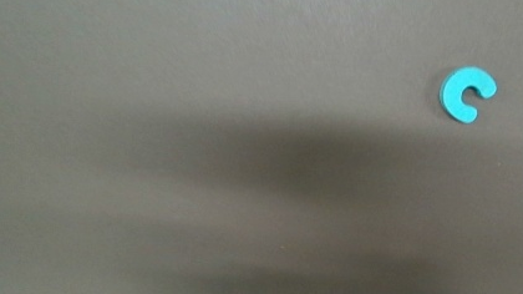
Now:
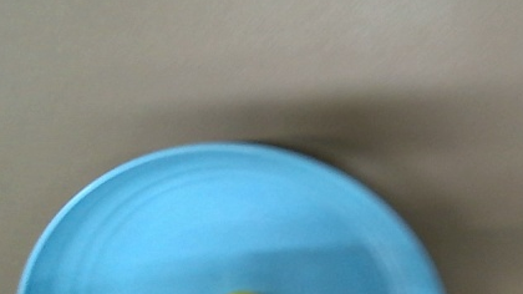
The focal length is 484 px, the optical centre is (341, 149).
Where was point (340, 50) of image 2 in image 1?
out of view
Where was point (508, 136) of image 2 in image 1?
out of view
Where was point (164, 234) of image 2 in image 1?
out of view
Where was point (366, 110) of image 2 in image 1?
out of view
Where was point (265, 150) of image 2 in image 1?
out of view
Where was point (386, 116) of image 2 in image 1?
out of view
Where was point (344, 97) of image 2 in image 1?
out of view
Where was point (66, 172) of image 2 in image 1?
out of view
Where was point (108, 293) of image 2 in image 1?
out of view
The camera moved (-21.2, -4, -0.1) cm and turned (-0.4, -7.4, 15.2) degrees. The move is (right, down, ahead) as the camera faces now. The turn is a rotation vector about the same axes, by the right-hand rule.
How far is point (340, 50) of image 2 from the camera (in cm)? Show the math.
In image 1: out of view, so can't triangulate
Depth ≈ 21.6 cm
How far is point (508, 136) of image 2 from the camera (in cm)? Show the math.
In image 1: out of view, so can't triangulate
Depth ≈ 22.2 cm
